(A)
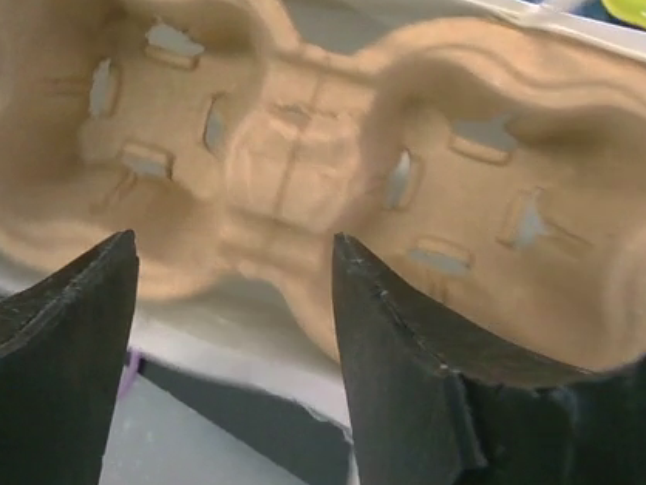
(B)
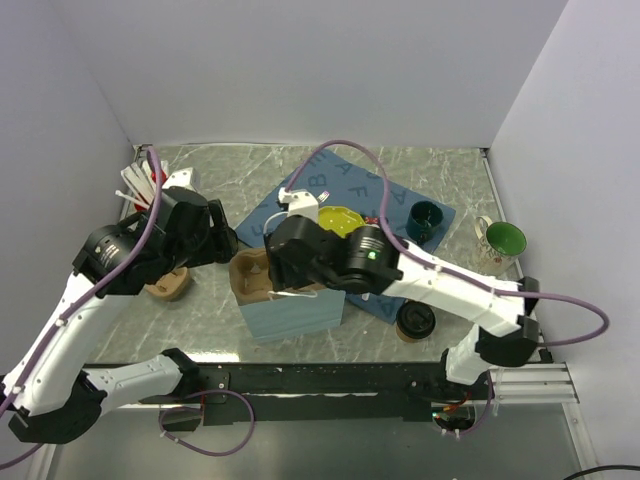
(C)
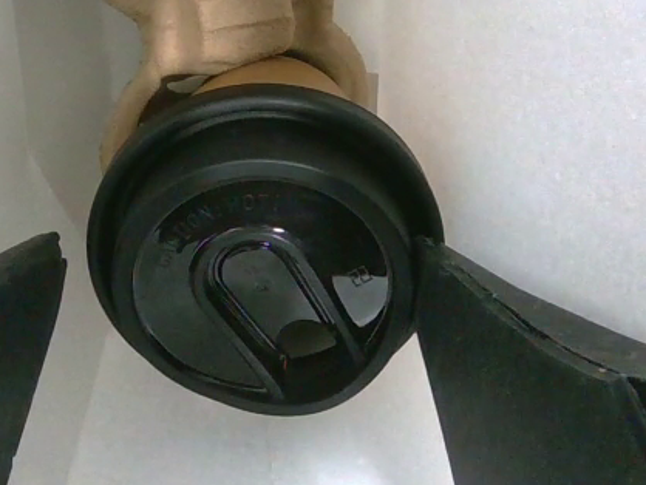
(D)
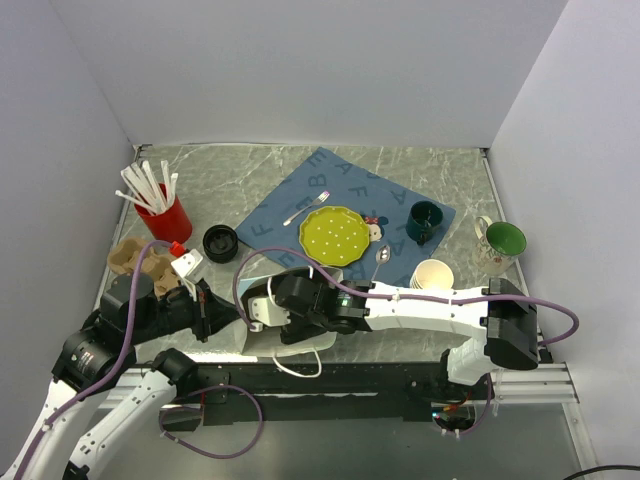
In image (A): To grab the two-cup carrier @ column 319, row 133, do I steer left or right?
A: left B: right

B

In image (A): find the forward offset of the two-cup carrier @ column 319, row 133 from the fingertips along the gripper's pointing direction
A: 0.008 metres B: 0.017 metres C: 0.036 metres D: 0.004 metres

C

